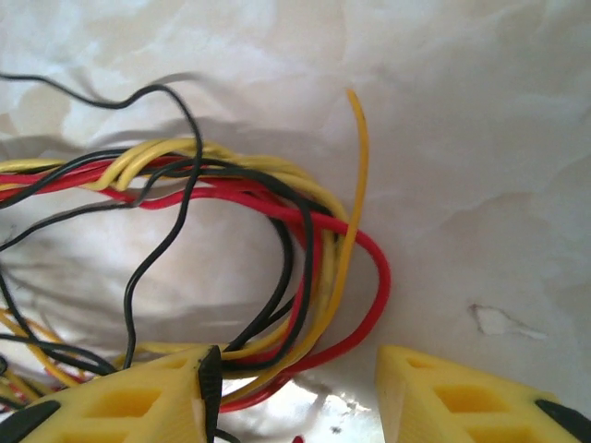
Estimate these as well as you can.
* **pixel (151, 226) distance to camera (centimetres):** 12
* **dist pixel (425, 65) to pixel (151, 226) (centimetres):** 9
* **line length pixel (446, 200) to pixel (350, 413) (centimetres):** 6
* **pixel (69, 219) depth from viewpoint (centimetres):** 13
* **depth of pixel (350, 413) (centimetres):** 10
